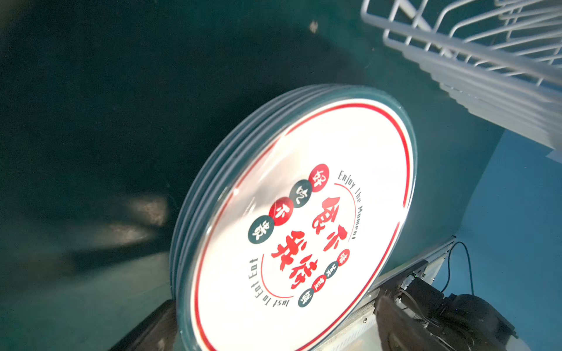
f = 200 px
depth of the round plate @ <304, 230>
A rough figure will do. Answer: 15 cm
Judging from the image, how far is the desk @ <91, 91> from the round plate @ <304, 230>? A rough figure will do. Answer: 13 cm
Does the desk @ <91, 91> lie beyond 4 cm of the camera? Answer: Yes
Which sits in front relative to the camera, the surface at <131, 287> or the surface at <429, 111>? Answer: The surface at <131, 287>
Next: depth of the surface at <501, 184> minus depth of the surface at <200, 186>. A rough figure will do. Answer: 42 cm
i need the depth for the surface at <136, 60>
A rough figure will do. Answer: 8 cm
Give me the range from the camera to the surface at <324, 246>. A rough figure will do. Answer: 17 cm
Tell me how far it is between the surface at <501, 184> and the surface at <46, 182>. A rough figure will do. Answer: 79 cm
